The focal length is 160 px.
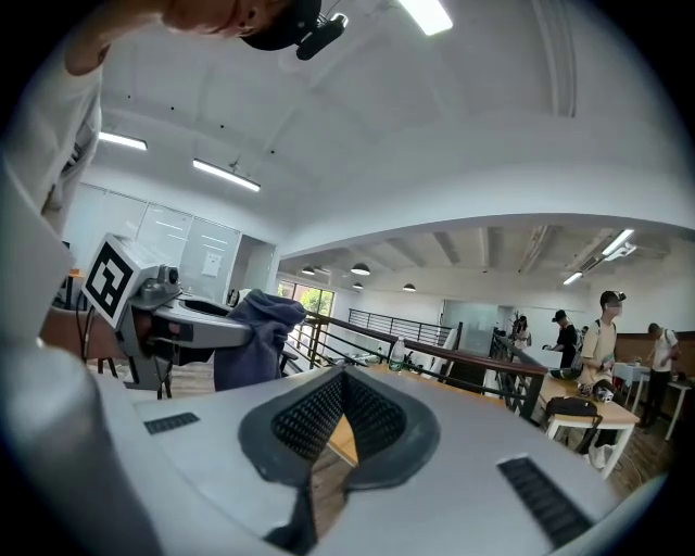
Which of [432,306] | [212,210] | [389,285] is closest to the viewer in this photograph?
[212,210]

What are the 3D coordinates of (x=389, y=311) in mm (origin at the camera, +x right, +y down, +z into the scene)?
(1894, 1227, 7167)

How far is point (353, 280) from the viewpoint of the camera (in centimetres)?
782.6

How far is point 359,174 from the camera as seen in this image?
8.234 feet

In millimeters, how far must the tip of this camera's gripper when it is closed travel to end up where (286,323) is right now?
110

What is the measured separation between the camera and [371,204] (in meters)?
2.116

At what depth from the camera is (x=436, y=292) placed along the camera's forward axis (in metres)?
6.213

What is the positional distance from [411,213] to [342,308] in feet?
21.657

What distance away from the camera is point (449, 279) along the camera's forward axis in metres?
5.934

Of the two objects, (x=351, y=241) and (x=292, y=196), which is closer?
(x=351, y=241)

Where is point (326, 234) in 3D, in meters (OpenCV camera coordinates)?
(-0.354, -0.851, 2.716)

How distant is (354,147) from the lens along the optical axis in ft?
7.549

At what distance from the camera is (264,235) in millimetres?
3589

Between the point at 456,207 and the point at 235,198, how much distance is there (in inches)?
161.58

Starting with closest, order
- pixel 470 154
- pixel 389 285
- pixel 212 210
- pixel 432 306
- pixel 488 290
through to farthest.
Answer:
pixel 470 154
pixel 212 210
pixel 488 290
pixel 432 306
pixel 389 285

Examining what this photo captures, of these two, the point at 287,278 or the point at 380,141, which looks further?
the point at 287,278

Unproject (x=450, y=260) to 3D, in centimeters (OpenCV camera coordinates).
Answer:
(385.5, -89.1, 551.8)

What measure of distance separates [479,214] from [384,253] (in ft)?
16.206

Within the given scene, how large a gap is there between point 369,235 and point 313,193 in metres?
2.385

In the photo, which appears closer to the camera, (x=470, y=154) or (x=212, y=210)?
(x=470, y=154)

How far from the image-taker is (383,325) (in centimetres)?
718.4

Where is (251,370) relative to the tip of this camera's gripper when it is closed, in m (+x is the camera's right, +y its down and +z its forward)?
(-0.099, 0.043, 0.048)

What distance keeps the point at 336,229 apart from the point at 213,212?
2.746 m

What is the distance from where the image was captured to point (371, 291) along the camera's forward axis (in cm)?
789.8

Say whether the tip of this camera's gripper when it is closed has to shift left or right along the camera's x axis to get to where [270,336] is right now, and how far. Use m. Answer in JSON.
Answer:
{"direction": "left", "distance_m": 0.080}

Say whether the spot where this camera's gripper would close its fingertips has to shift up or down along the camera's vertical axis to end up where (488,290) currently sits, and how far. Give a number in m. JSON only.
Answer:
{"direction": "down", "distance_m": 0.192}

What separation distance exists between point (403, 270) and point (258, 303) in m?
7.364
